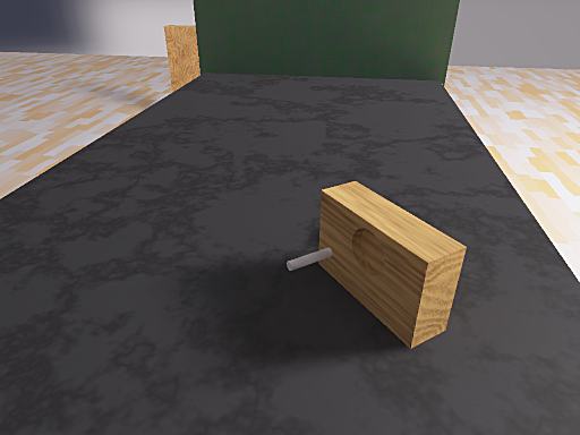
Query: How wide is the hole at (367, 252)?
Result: 4 centimetres.
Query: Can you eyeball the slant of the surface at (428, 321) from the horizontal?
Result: 90°.
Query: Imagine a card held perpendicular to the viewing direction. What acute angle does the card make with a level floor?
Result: 60°.
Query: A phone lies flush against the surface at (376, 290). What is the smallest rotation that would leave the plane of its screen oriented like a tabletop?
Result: 90°.
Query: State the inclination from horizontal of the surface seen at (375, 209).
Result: 0°.
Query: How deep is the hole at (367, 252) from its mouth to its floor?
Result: 1 centimetre.
